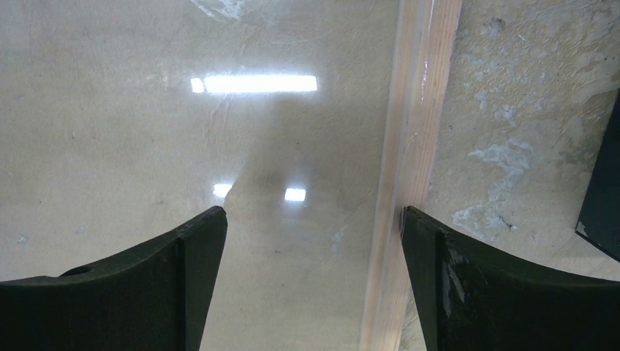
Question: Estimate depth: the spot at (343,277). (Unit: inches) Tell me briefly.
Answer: The camera is 7.6 inches from the spot at (343,277).

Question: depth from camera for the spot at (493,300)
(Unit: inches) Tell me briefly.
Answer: 2.8 inches, roughly.

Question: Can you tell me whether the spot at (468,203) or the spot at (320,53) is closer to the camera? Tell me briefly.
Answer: The spot at (320,53) is the nearer one.

